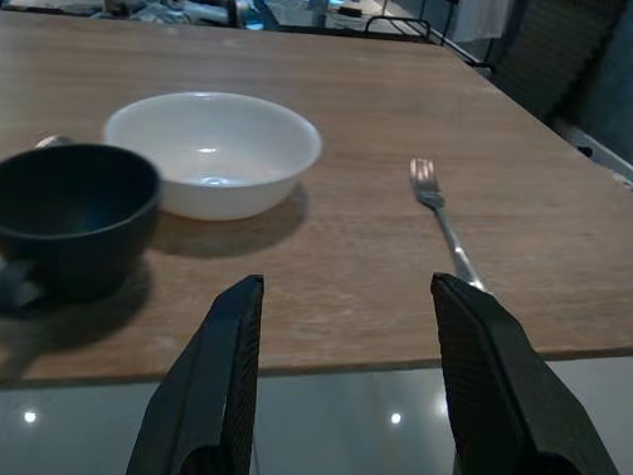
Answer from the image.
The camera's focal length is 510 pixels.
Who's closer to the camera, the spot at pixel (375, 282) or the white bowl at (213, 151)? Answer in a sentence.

It looks like the spot at pixel (375, 282) is nearer.

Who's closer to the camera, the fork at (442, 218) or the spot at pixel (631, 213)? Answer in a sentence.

It looks like the fork at (442, 218) is nearer.

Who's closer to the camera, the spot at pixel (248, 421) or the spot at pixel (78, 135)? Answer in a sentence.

It looks like the spot at pixel (248, 421) is nearer.

